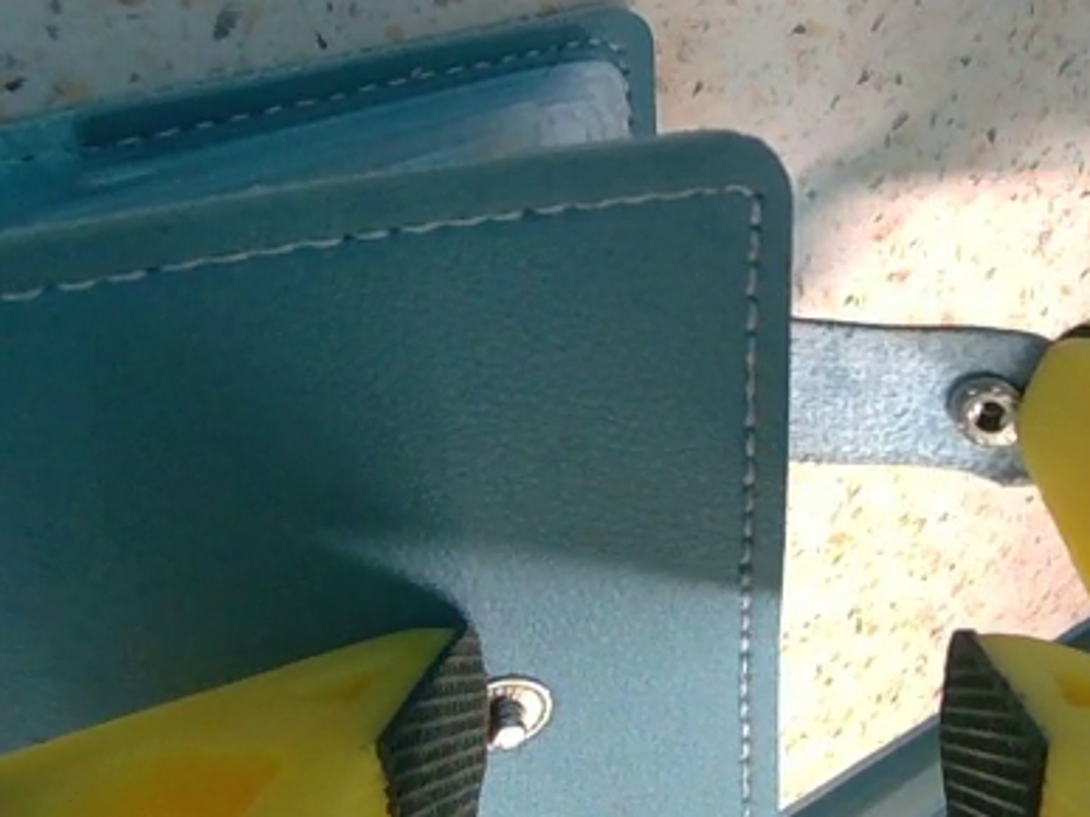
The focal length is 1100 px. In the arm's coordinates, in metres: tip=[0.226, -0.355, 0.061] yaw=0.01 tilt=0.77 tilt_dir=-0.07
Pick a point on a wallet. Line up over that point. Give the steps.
Wallet: at (226, 381)
Where the gripper would land: (670, 649)
Offset right in the image ≈ -0.026 m
Offset up in the image ≈ 0.033 m
Image right, in the arm's axes = (cos(yaw), sin(yaw)) = (cos(0.01), sin(0.01)) = (1.000, 0.010)
Image up, in the arm's axes = (-sin(yaw), cos(yaw)) = (-0.010, 1.000)
Move = offset right × image right + offset up × image up = -0.026 × (1.000, 0.010) + 0.033 × (-0.010, 1.000) = (-0.026, 0.033) m
New position = tip + move = (0.226, -0.355) + (-0.026, 0.033) = (0.200, -0.322) m
Distance to move = √((-0.026)² + 0.033²) = 0.042 m
Lined up before the move (within 0.02 m)? 0.042 ≥ 0.02, so no
